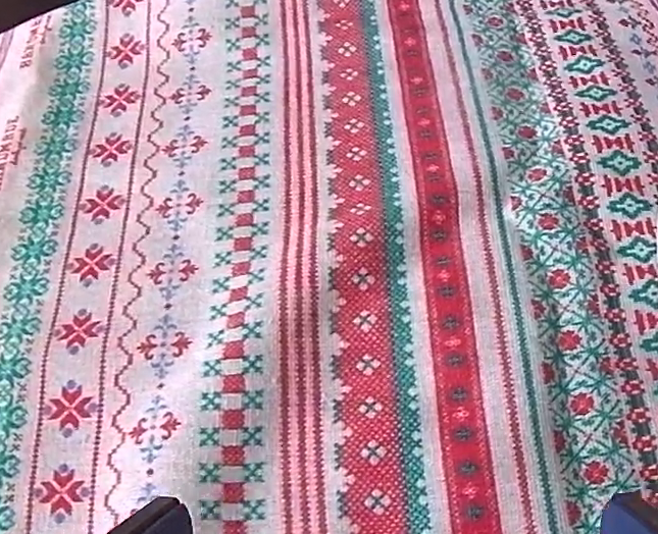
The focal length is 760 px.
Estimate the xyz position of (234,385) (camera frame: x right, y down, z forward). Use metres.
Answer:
(-0.029, 0.036, 0.228)

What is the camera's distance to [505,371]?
224mm

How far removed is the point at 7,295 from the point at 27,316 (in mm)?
16

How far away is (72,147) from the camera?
0.998 feet

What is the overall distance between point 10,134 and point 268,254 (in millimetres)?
140

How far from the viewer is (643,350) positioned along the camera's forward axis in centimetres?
22.5

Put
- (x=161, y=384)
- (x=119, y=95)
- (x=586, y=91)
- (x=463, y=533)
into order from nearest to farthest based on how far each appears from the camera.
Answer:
1. (x=463, y=533)
2. (x=161, y=384)
3. (x=586, y=91)
4. (x=119, y=95)

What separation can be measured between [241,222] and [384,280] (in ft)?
0.190

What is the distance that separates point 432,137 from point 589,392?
0.115 m

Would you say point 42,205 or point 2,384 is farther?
point 42,205

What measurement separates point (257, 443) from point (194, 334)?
0.044m

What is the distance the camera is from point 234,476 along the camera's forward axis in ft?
0.708

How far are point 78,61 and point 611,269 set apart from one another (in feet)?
0.812

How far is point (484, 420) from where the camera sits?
0.713 ft

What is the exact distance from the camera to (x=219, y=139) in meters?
0.296

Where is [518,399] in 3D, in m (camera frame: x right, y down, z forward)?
(0.056, 0.039, 0.218)

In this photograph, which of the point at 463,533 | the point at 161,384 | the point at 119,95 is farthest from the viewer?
the point at 119,95

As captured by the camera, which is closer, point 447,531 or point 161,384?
point 447,531

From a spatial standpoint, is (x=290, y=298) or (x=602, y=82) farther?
(x=602, y=82)

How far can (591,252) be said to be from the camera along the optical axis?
24.3cm

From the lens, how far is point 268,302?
9.57 inches

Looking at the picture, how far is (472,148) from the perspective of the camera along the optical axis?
0.900ft

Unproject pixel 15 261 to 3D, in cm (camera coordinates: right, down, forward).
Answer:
(-12.0, -0.4, 27.4)
